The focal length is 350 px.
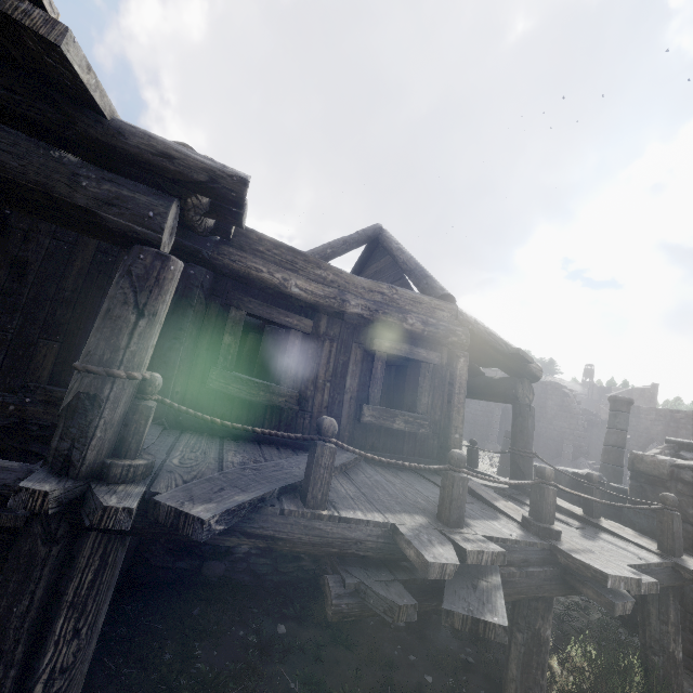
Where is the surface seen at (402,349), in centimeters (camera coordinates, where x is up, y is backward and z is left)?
(-5, -593, -95)

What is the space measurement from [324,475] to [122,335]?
1.99m

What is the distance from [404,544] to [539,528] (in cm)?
211

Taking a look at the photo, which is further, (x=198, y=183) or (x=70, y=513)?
(x=198, y=183)

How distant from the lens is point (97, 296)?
4.49 metres

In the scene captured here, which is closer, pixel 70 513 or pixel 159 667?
pixel 70 513

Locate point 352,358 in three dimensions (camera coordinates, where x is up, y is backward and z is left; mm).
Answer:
(-206, -5742, -99)

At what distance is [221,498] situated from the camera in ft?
8.52

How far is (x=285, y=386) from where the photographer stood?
5270 mm

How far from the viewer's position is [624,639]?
5.62 meters

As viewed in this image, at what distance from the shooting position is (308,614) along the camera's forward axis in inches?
183

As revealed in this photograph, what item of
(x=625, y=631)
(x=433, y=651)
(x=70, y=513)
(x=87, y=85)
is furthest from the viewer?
(x=625, y=631)

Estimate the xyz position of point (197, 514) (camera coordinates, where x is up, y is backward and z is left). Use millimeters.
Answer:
(-1110, -2285, 982)

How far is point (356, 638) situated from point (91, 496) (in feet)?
13.0

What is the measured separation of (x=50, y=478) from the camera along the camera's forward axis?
7.46ft

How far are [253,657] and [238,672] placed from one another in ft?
0.74

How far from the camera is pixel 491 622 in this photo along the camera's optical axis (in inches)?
105

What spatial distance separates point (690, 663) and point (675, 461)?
121 inches

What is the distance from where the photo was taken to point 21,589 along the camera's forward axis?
217 cm

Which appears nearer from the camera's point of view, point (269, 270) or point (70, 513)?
point (70, 513)

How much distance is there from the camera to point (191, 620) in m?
4.00

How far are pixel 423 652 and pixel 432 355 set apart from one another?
4190 mm

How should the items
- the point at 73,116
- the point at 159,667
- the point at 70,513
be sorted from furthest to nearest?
the point at 159,667, the point at 73,116, the point at 70,513
